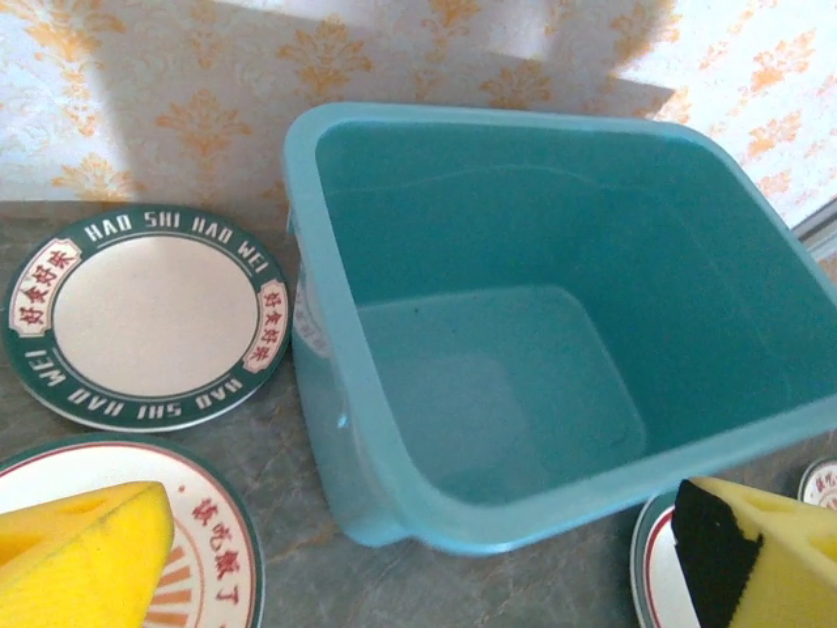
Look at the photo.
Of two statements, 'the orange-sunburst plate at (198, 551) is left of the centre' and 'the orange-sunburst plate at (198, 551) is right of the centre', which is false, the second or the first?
the second

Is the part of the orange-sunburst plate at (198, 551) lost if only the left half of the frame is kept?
no

